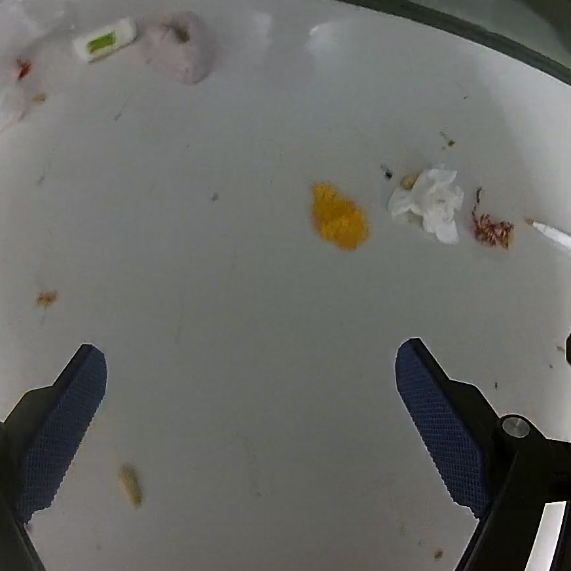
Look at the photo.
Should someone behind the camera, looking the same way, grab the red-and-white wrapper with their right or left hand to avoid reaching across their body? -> right
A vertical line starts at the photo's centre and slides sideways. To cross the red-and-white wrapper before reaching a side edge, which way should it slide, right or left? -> right
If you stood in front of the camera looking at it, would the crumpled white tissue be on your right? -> no
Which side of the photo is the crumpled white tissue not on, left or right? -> left
